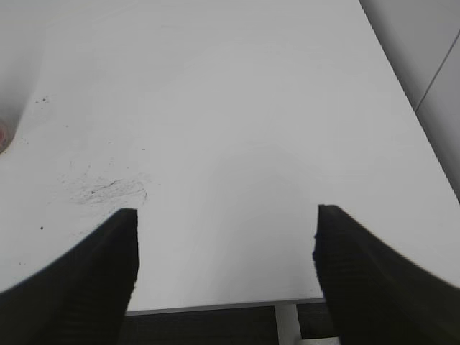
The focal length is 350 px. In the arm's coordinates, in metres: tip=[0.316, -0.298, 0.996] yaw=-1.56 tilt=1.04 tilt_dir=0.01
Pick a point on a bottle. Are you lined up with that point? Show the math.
Bottle: at (3, 136)
Spot straight below the gripper: (222, 340)
Error right in the image ~ -0.270 m
Error up in the image ~ 0.232 m
Image right, in the arm's axes = (cos(yaw), sin(yaw)) = (cos(-1.56), sin(-1.56)) = (0.011, -1.000)
Image up, in the arm's axes = (-sin(yaw), cos(yaw)) = (1.000, 0.011)
Move = error right * image right + error up * image up = -0.270 * (0.011, -1.000) + 0.232 * (1.000, 0.011) = (0.229, 0.273) m
Goal = tip + move = (0.316, -0.298) + (0.229, 0.273) = (0.545, -0.025) m
Distance to move = sqrt(0.229**2 + 0.273**2) = 0.356 m
Lined up (within 0.02 m)? 0.356 >= 0.02, so no
